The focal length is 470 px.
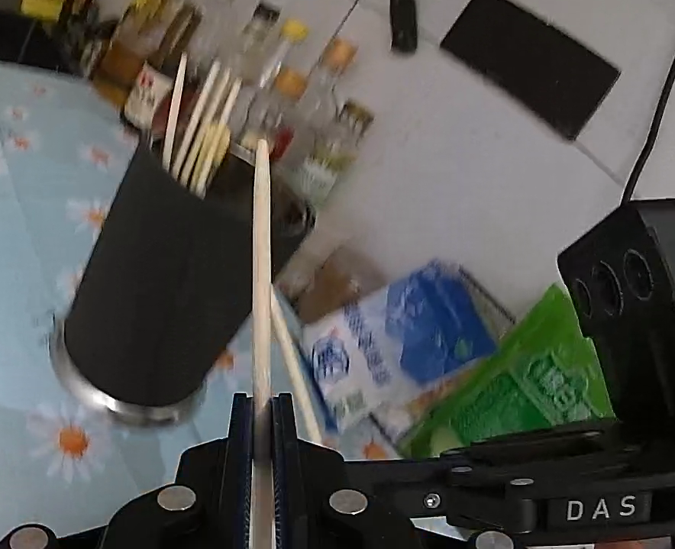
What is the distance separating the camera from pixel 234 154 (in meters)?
0.29

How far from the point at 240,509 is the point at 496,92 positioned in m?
0.45

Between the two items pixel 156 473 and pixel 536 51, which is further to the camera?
pixel 536 51

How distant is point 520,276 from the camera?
42.0 centimetres

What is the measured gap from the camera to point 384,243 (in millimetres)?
502

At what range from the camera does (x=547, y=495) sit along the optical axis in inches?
4.33

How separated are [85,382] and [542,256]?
38.7 cm

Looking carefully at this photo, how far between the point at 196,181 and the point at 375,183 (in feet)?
0.89

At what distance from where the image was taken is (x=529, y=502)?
0.369 feet

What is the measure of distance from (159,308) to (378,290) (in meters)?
0.26

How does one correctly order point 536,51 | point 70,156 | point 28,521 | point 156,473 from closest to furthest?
point 28,521
point 156,473
point 536,51
point 70,156

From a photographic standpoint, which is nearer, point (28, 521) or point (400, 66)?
point (28, 521)

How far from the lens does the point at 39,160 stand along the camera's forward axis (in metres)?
0.42

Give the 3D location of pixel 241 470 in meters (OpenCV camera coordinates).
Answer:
(-0.018, 0.038, 0.083)

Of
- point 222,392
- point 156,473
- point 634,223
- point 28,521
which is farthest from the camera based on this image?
point 222,392

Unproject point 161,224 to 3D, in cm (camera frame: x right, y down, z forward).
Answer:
(-8.2, -2.4, 21.1)

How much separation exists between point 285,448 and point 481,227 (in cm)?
38.8

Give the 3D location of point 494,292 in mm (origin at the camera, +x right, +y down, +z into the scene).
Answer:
(151, 16, 434)

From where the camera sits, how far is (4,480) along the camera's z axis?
18.6 cm

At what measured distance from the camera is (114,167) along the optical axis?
0.50m

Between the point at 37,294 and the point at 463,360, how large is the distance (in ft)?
1.14

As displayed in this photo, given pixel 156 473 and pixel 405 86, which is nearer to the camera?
pixel 156 473

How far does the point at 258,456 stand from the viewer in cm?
11.4
